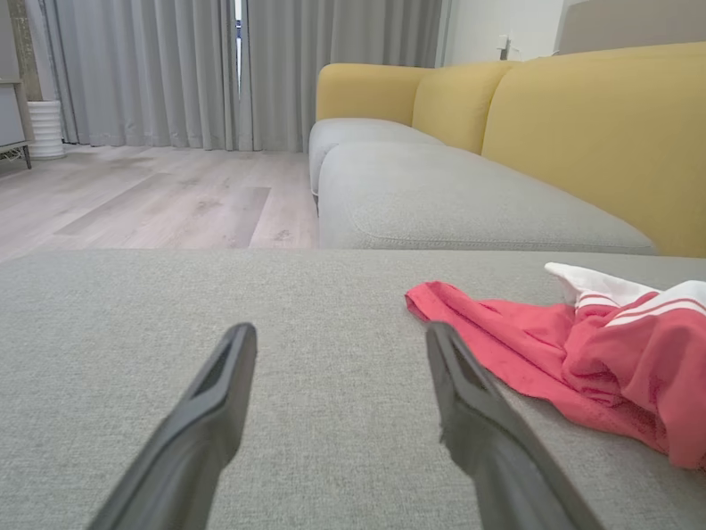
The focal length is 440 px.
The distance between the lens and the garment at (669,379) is 0.2 m.
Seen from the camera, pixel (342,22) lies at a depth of 3.5 m.
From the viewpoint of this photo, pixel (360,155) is 1.3 m away.
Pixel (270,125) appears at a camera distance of 3.7 m.
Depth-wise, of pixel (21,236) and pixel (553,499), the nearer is pixel (553,499).
